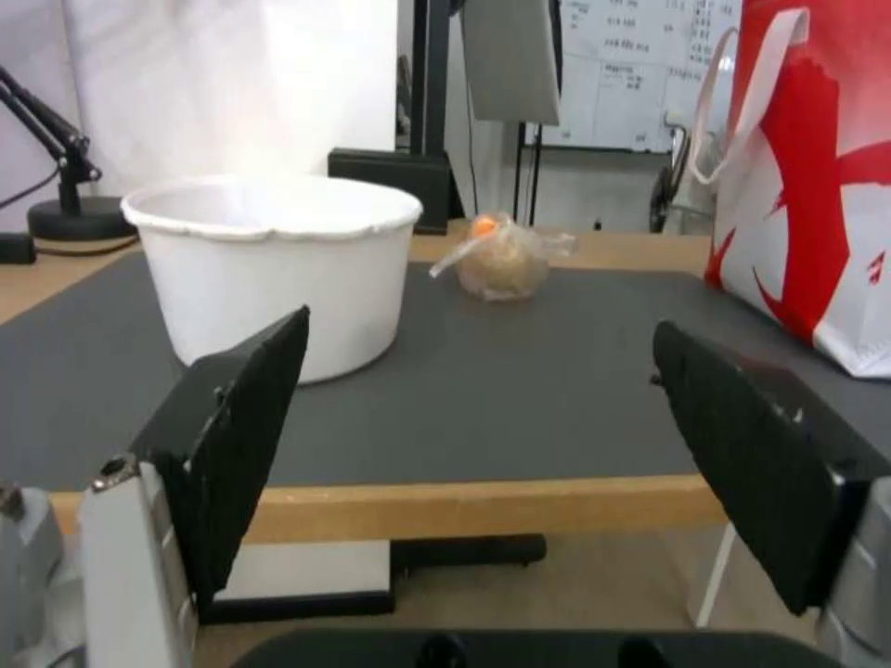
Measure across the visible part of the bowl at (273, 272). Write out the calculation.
True size ~ 18.2 cm
Opposite edges: (145, 252), (402, 294)
Size in the image = sqrt((402 - 145)**2 + (294 - 252)**2) = 260 px
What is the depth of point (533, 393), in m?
0.345
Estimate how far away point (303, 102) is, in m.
0.801
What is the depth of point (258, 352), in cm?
10.0
